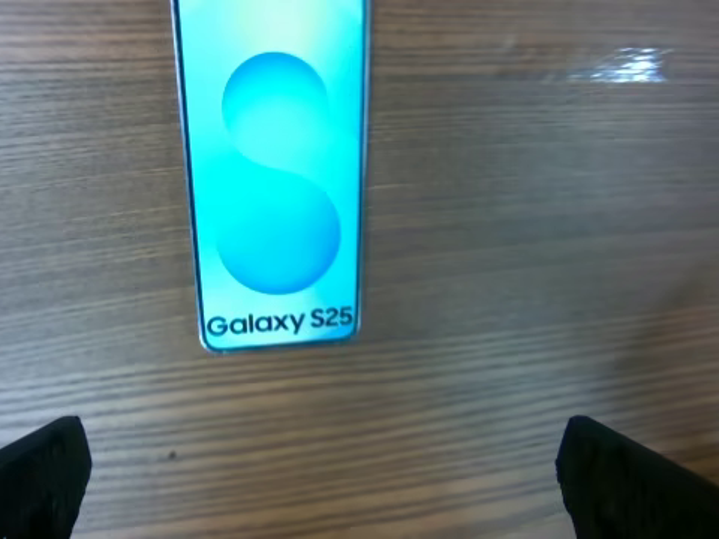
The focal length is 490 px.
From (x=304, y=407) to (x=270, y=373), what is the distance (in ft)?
0.087

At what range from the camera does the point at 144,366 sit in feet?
0.666

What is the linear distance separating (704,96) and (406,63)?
152mm

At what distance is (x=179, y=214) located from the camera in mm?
187

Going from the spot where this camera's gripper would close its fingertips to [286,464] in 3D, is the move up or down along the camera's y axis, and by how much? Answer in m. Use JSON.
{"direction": "down", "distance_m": 0.065}

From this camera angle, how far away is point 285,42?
0.174 meters

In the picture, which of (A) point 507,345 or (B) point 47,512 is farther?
(A) point 507,345

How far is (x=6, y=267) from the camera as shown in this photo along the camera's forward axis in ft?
0.573

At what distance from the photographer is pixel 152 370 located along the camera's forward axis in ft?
0.671

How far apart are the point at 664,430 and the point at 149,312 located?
0.316 metres

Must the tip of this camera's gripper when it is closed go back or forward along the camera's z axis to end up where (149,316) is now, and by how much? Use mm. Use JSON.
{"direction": "forward", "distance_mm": 102}

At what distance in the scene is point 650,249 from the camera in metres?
0.262

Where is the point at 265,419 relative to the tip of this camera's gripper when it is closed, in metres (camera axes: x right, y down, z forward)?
(-0.038, 0.038, 0.135)

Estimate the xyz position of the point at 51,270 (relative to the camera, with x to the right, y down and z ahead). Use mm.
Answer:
(-119, 0, 179)

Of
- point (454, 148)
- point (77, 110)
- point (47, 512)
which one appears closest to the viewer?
point (47, 512)

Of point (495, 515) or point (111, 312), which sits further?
point (495, 515)

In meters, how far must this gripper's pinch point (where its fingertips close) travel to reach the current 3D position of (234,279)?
0.118

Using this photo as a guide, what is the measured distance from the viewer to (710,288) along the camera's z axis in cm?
28.5

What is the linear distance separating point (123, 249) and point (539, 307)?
0.653 ft

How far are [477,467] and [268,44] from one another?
244 millimetres

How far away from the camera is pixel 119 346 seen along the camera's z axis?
0.647 feet

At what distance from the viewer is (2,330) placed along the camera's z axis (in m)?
0.181

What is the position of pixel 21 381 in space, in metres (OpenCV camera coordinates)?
(-0.139, 0.046, 0.190)

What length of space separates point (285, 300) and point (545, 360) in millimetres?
149

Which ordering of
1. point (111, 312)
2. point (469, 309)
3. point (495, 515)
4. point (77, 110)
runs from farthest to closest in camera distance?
point (495, 515)
point (469, 309)
point (111, 312)
point (77, 110)

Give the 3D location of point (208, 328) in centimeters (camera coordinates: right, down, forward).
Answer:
(-6.5, 2.5, 20.4)

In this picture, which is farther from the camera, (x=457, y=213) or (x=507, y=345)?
(x=507, y=345)
